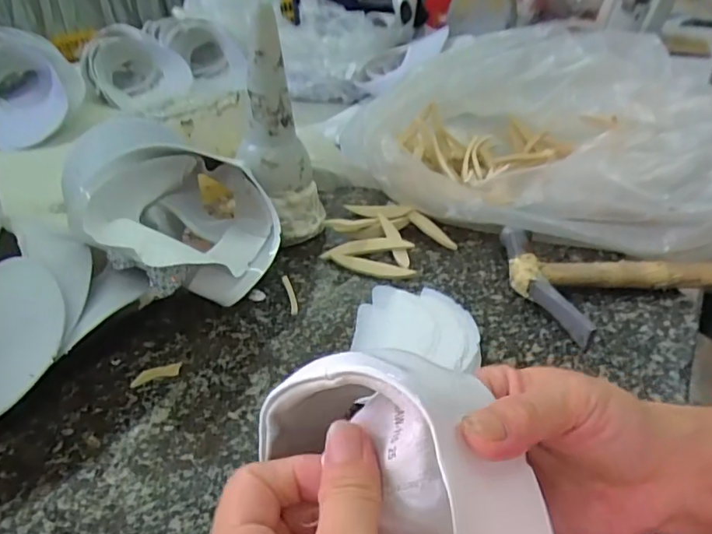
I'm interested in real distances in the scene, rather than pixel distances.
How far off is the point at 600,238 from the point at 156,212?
0.376 metres

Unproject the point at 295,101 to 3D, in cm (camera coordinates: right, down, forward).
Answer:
(-10.9, -29.8, 94.7)

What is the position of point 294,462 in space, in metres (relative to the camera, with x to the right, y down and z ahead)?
(-0.021, 0.067, 0.180)

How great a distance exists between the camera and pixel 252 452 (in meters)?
0.319

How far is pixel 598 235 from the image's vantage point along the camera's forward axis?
0.454m

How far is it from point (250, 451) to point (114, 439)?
0.085 metres

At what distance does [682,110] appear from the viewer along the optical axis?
519 mm

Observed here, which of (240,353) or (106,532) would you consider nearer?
(106,532)

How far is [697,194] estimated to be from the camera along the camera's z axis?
0.435 meters

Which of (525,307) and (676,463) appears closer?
(676,463)

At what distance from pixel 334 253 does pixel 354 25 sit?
2.047 feet

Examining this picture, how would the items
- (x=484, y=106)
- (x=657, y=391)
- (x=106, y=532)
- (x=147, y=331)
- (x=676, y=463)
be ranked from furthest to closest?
(x=484, y=106), (x=147, y=331), (x=657, y=391), (x=106, y=532), (x=676, y=463)

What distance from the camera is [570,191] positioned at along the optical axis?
0.461 metres

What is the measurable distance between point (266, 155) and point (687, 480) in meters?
0.373

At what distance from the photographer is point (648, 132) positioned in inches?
19.05

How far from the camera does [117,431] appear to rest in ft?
1.085

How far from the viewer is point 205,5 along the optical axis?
3.233ft

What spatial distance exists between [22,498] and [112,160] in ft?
0.745

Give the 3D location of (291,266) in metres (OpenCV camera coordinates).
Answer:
(-0.057, 0.000, 0.470)

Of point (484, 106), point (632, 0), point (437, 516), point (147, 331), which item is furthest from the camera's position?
point (632, 0)

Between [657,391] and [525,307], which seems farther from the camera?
[525,307]

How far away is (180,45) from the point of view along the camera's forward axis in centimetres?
101.2

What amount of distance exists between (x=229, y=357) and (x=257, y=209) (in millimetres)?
128
